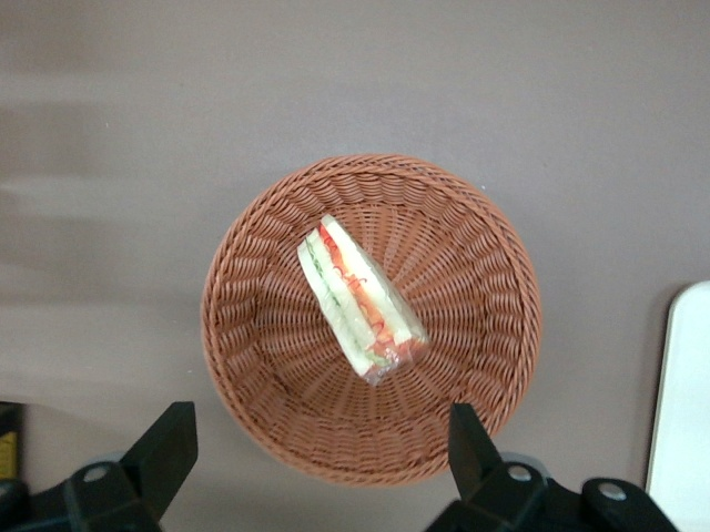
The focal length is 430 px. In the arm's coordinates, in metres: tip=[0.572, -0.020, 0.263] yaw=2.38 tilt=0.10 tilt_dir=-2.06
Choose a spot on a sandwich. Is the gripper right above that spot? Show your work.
Sandwich: pixel (357, 297)
Going straight down, the gripper lands at: (345, 331)
Offset right in the picture ≈ 0.008 m
Offset up in the picture ≈ 0.023 m
Picture right, in the arm's axes = (cos(yaw), sin(yaw)) = (cos(2.38), sin(2.38)) = (-0.724, 0.690)
Picture up, in the arm's axes = (-sin(yaw), cos(yaw)) = (-0.690, -0.724)
Move = offset right · picture right + offset up · picture up = 0.008 · (-0.724, 0.690) + 0.023 · (-0.690, -0.724) = (-0.022, -0.011) m
New position = tip + move = (0.572, -0.020) + (-0.022, -0.011) = (0.550, -0.031) m
Distance to move = √((-0.022)² + (-0.011)²) = 0.025 m
Lined up (within 0.02 m)? 0.025 ≥ 0.02, so no
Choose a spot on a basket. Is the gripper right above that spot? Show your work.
Basket: pixel (466, 255)
Going straight down, the gripper lands at: (345, 331)
Offset right in the picture ≈ 0.109 m
Offset up in the picture ≈ 0.050 m
Picture right, in the arm's axes = (cos(yaw), sin(yaw)) = (cos(2.38), sin(2.38)) = (-0.724, 0.690)
Picture up, in the arm's axes = (-sin(yaw), cos(yaw)) = (-0.690, -0.724)
Move = offset right · picture right + offset up · picture up = 0.109 · (-0.724, 0.690) + 0.050 · (-0.690, -0.724) = (-0.113, 0.039) m
New position = tip + move = (0.572, -0.020) + (-0.113, 0.039) = (0.459, 0.019) m
Distance to move = √((-0.113)² + 0.039²) = 0.120 m
Lined up (within 0.02 m)? 0.120 ≥ 0.02, so no
